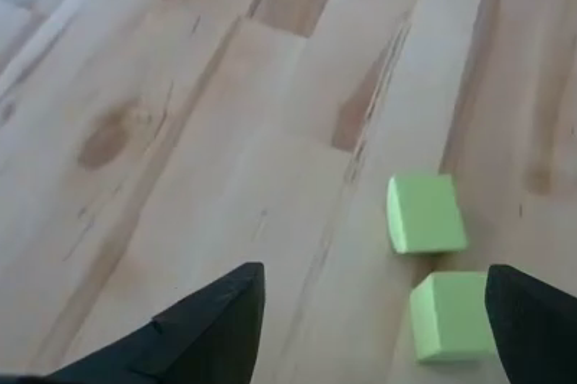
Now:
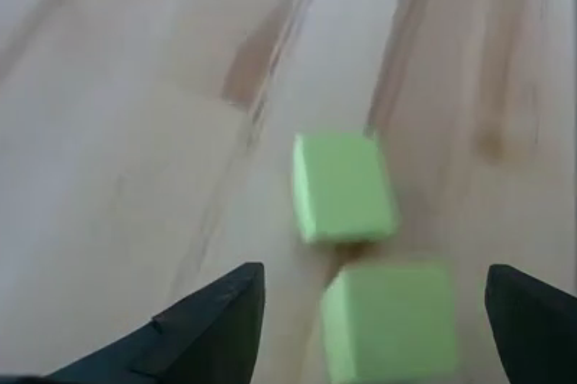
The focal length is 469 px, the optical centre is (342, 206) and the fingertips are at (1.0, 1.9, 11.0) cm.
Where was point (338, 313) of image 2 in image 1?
[425, 306]
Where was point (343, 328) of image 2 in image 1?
[429, 317]
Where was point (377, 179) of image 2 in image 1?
[452, 208]
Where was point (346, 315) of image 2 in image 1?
[433, 307]
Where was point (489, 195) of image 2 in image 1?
[539, 220]
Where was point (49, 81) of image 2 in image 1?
[211, 134]
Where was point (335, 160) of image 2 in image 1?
[420, 194]
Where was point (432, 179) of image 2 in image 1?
[493, 208]
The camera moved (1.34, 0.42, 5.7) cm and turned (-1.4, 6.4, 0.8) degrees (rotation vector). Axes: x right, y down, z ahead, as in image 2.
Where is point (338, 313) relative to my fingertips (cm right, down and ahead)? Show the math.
In image 1: (425, 306)
Lens distortion: small
With the camera's turn undone = (425, 306) rotated by (1.4, -6.4, -0.8) degrees = (373, 292)
Parallax in x = 373 - 338 = 35 px
Pixels from centre = 373 - 342 = 31 px
Depth = (focal length * move right - pixels from centre * move ahead) / parallax = (469 * 1.34 - 31 * 5.7) / 35 = (628.46 - 176.7) / 35 = 451.76 / 35 = 12.9 cm
Right of the camera = (x - centre x) * depth / focal length = (338 - 342) * 12.9 / 469 = -0.1 cm
Down from the camera = (y - centre y) * depth / focal length = (313 - 206) * 12.9 / 469 = 2.9 cm
Offset = (right, down, depth) - fingertips = (-0.1, 2.9, 12.9) - (1.0, 1.9, 11.0) = (-1.1, 1.0, 1.9) cm
Between the fingers? maybe
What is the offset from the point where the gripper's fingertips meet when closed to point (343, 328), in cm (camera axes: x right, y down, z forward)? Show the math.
In image 1: (429, 317)
Lens distortion: small
With the camera's turn undone = (429, 317) rotated by (1.4, -6.4, -0.8) degrees = (377, 303)
Parallax in x = 377 - 343 = 34 px
Pixels from centre = 377 - 342 = 35 px
Depth = (focal length * move right - pixels from centre * move ahead) / parallax = (469 * 1.34 - 35 * 5.7) / 34 = (628.46 - 199.5) / 34 = 428.96 / 34 = 12.6 cm
Right of the camera = (x - centre x) * depth / focal length = (343 - 342) * 12.6 / 469 = 0.0 cm
Down from the camera = (y - centre y) * depth / focal length = (328 - 206) * 12.6 / 469 = 3.3 cm
Offset = (right, down, depth) - fingertips = (0.0, 3.3, 12.6) - (1.0, 1.9, 11.0) = (-1.0, 1.4, 1.6) cm
Between the fingers? no
